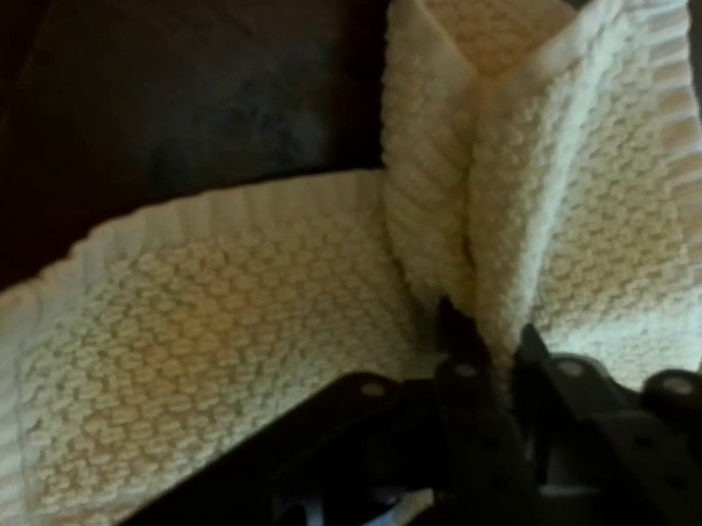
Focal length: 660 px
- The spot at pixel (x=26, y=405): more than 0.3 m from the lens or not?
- no
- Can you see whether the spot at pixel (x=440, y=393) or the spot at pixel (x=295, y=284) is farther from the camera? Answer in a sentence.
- The spot at pixel (x=295, y=284) is farther.
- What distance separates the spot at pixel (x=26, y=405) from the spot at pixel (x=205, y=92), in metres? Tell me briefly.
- Close to 0.070 m.
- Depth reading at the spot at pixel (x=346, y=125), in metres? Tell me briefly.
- About 0.150 m.
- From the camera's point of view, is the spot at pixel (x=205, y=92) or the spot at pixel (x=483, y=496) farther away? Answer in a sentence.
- That would be the spot at pixel (x=205, y=92).
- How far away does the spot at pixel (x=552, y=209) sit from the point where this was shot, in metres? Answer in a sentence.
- It's about 0.138 m away.
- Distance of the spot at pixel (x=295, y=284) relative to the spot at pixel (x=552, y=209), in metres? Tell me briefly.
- Around 0.058 m, point to point.
